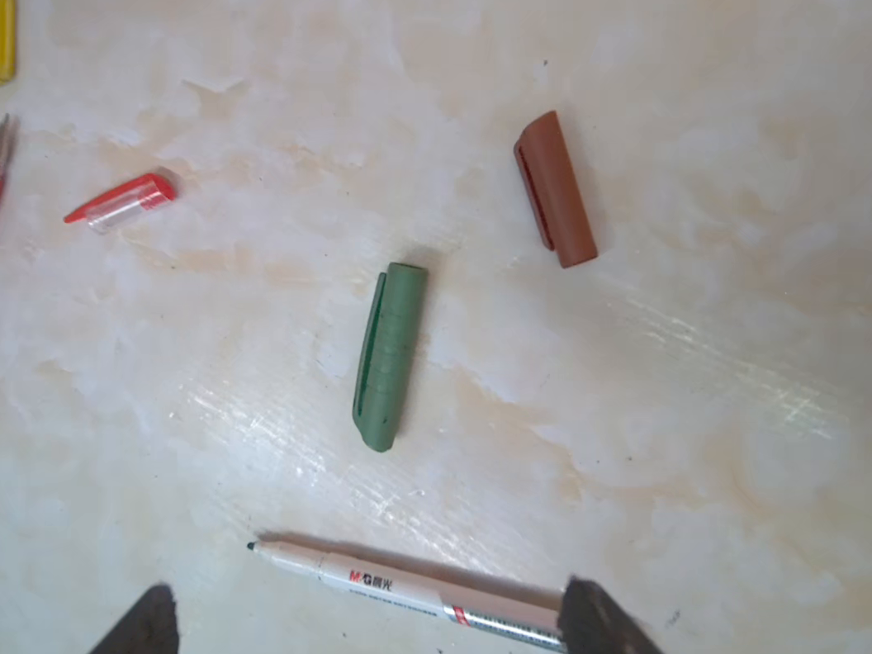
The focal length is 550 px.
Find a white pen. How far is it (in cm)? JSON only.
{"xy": [409, 585], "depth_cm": 18.7}
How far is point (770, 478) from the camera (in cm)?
15.9
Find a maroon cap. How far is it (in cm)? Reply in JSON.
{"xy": [554, 188], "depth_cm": 16.5}
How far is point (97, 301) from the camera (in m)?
0.229
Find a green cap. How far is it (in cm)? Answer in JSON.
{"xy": [390, 357], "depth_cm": 18.0}
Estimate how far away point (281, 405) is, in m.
0.205
